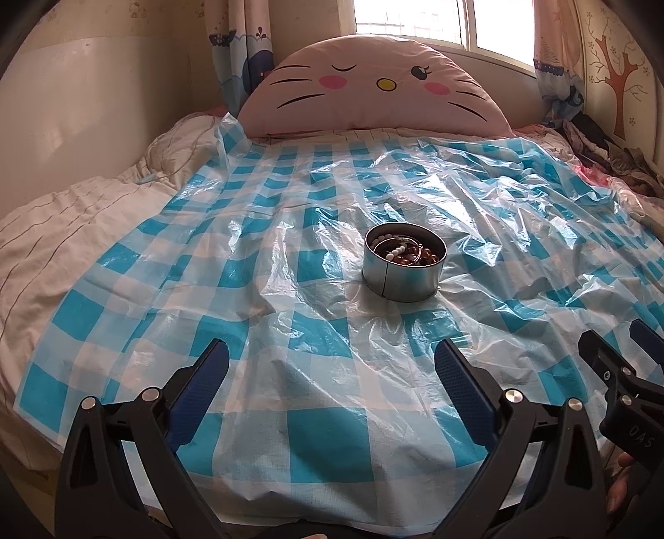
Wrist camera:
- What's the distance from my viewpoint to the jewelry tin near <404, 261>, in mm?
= 280
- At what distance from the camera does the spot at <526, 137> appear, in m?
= 0.803
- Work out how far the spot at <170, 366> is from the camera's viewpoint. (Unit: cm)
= 19.6
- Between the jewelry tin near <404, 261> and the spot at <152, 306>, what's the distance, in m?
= 0.298
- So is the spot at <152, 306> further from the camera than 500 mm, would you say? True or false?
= False
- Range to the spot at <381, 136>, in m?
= 0.803
